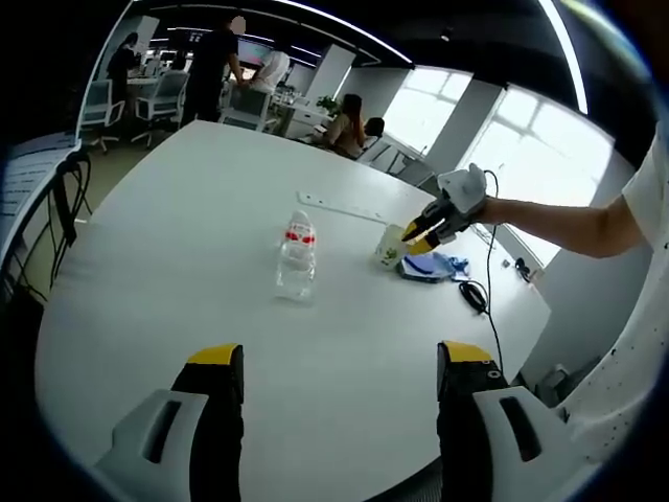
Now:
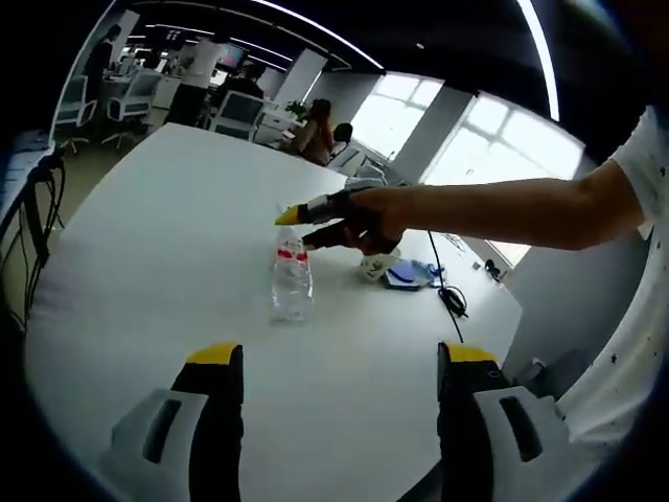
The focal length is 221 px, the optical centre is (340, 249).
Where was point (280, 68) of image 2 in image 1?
[309, 64]
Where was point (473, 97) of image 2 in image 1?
[502, 90]
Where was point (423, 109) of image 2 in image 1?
[454, 102]
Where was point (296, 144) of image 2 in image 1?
[328, 138]
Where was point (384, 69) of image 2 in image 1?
[412, 63]
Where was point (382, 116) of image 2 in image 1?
[413, 110]
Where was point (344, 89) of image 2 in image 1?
[374, 84]
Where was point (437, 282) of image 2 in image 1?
[459, 276]
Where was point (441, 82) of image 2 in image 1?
[470, 75]
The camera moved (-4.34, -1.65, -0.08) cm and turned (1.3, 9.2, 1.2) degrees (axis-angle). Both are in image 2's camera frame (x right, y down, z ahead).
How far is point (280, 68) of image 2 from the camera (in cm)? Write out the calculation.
Match in image 1: (309, 64)
Lens distortion: too large to triangulate
Depth by eye ≈ 440.7 cm
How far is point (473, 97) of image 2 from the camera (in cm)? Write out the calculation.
Match in image 1: (502, 90)
Lens distortion: too large to triangulate
Depth by eye ≈ 221.2 cm
